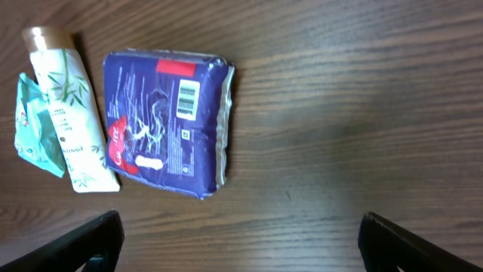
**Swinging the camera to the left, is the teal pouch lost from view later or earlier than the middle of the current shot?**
Later.

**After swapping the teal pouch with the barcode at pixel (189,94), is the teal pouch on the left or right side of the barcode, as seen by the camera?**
Right.

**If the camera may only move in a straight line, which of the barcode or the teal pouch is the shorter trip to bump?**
The barcode.

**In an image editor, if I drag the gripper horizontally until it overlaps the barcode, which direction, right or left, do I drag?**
Left.

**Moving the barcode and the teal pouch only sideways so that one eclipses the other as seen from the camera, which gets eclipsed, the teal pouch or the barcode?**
The teal pouch.

